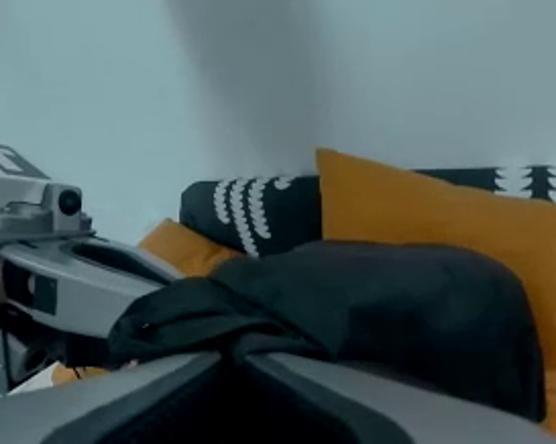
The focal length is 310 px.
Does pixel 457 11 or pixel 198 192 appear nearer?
pixel 457 11

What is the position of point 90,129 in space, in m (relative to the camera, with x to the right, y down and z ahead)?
(-0.558, -0.271, 0.789)

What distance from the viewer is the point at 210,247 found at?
2.351 feet

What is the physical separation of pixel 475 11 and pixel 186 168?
0.612 m

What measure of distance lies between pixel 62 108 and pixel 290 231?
83.8 centimetres

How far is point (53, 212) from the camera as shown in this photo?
180mm

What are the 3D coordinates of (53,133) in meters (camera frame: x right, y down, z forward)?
(-0.829, -0.317, 0.933)

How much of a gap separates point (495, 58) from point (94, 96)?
0.852 meters

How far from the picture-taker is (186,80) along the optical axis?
0.523 meters

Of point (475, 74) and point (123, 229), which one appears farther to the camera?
point (123, 229)

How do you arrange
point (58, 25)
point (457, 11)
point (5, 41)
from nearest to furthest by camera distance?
point (457, 11) < point (58, 25) < point (5, 41)

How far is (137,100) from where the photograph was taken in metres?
0.621

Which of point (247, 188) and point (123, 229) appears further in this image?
point (123, 229)

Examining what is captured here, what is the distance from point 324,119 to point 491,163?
0.242m

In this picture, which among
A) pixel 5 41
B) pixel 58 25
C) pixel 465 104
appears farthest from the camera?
pixel 5 41

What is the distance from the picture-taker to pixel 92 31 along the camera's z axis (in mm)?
543

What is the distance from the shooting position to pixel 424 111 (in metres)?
0.372

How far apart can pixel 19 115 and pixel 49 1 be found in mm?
719

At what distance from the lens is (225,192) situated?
2.179ft

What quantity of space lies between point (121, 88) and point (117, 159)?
0.839 feet

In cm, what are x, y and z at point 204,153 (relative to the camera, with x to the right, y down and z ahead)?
(-15.6, -14.5, 63.0)

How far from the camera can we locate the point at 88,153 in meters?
0.886

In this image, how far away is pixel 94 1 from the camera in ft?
1.592
